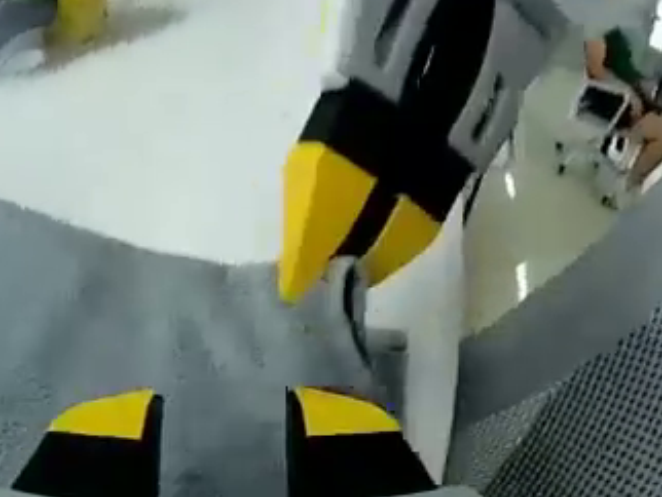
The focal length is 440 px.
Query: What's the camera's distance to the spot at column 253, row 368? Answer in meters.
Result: Maybe 0.187 meters.
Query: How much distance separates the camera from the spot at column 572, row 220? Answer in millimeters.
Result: 1994 millimeters, roughly.
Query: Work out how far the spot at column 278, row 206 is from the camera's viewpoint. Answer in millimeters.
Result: It's about 276 millimeters away.
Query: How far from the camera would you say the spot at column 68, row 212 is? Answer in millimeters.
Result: Around 227 millimeters.
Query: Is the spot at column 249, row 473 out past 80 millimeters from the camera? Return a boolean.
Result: true
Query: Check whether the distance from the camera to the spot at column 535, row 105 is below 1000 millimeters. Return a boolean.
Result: false
